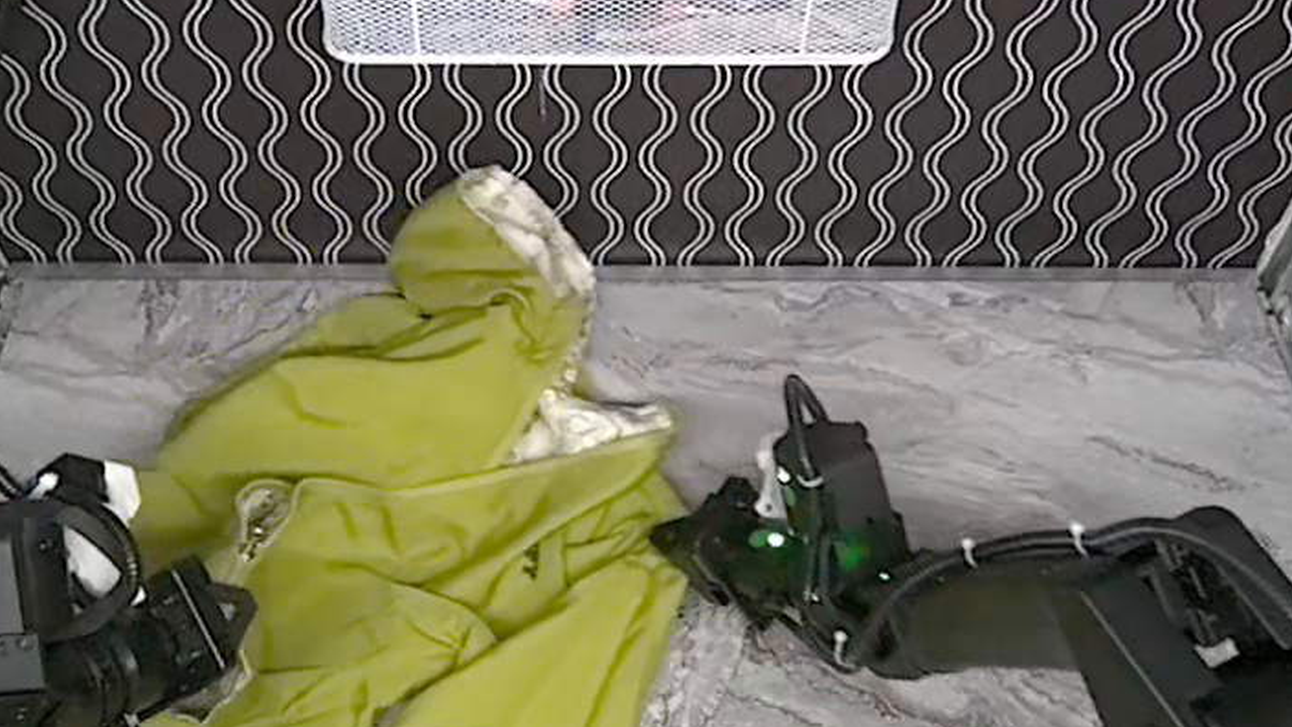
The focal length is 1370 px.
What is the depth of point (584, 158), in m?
1.157
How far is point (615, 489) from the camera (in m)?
1.011
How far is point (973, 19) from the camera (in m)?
1.072
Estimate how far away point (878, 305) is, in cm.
120.9
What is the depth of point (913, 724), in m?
0.954
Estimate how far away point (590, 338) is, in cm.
114.2
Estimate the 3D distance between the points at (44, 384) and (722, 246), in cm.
60.0
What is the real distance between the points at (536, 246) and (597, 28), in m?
0.264
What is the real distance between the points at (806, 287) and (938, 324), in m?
0.118
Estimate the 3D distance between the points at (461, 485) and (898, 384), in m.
0.384
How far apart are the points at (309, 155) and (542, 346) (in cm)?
27.7
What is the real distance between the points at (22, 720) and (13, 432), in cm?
58.7
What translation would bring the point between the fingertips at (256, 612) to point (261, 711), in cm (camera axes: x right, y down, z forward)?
-1.7, 8.0, 9.4
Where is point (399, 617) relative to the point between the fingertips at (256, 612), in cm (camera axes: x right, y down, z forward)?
7.3, 1.9, 11.2
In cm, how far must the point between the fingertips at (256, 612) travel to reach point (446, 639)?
15.7
